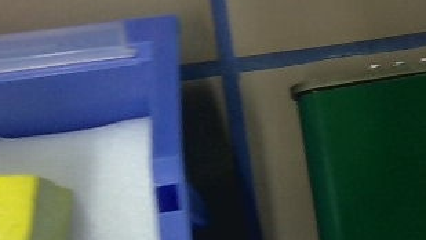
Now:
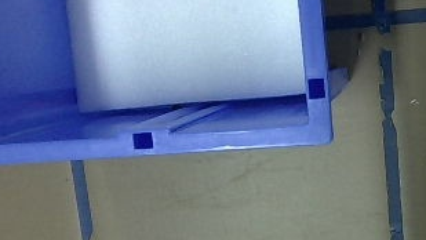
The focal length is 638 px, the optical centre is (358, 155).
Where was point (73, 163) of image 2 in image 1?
out of view
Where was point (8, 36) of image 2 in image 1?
out of view
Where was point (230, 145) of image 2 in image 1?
out of view
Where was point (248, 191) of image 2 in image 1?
out of view
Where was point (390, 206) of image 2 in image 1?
out of view
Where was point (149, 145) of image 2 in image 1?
out of view
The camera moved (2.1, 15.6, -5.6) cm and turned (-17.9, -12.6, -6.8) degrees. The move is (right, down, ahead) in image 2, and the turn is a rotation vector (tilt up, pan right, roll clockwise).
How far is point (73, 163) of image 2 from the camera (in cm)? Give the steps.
In image 1: out of view, so can't triangulate
Estimated depth ≈ 49.9 cm
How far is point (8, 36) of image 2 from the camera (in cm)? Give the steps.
In image 1: out of view, so can't triangulate
Estimated depth ≈ 38.1 cm
